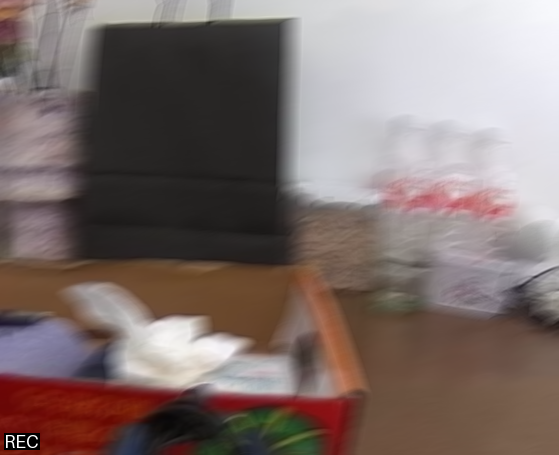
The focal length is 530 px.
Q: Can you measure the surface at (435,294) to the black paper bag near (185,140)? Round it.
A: Approximately 35 cm
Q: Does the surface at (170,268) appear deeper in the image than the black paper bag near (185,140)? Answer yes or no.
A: No
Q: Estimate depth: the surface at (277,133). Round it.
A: Approximately 61 cm
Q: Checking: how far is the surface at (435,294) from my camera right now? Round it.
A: Approximately 62 cm
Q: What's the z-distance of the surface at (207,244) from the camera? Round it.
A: Approximately 64 cm
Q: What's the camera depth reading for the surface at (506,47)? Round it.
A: Approximately 70 cm
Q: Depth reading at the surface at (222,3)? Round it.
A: Approximately 68 cm
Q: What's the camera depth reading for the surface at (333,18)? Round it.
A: Approximately 70 cm
